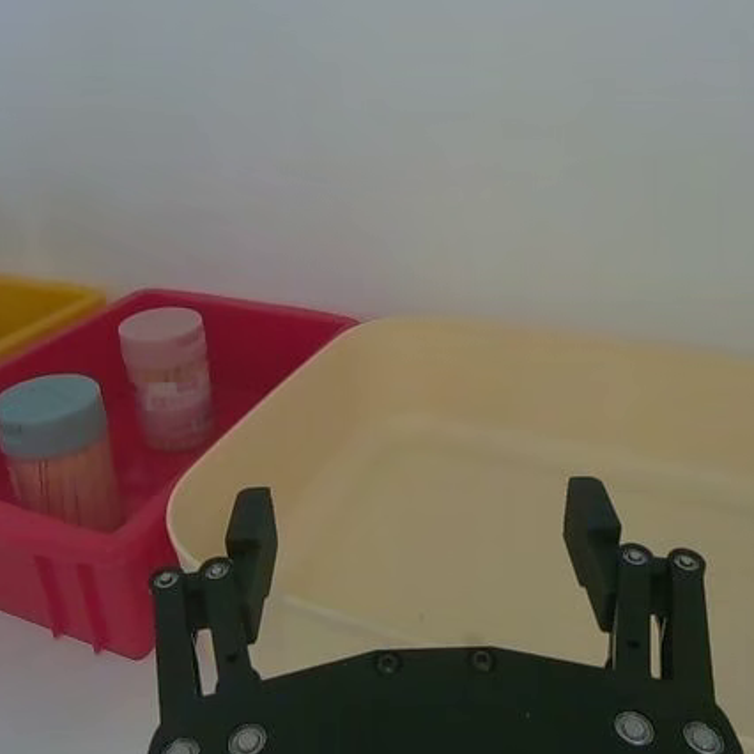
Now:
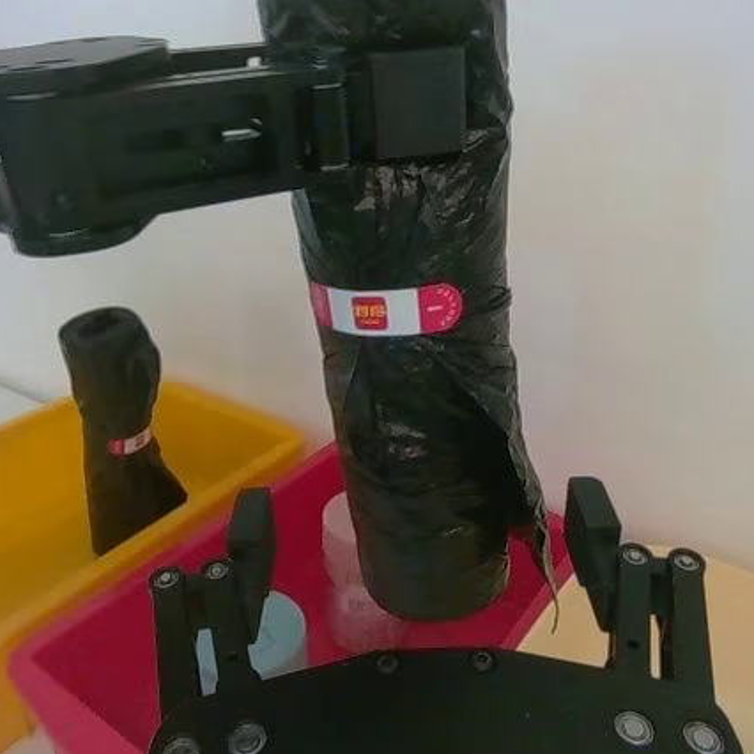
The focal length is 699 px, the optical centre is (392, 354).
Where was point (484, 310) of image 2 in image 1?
moved
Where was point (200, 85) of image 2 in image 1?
moved
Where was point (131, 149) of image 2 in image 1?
moved
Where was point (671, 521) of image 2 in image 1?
[417, 303]
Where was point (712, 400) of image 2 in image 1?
[428, 191]
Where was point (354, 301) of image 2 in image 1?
moved
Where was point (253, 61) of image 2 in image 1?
out of view
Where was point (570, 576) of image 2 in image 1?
[332, 343]
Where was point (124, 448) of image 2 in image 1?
out of view
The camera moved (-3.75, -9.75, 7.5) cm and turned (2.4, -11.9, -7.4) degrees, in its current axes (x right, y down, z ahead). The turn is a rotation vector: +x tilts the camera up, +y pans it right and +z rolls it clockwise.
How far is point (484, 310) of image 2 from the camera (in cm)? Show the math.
In image 1: it moved, so can't triangulate
Depth ≈ 14.3 cm
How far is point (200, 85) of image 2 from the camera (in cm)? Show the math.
In image 1: it moved, so can't triangulate
Depth ≈ 11.8 cm
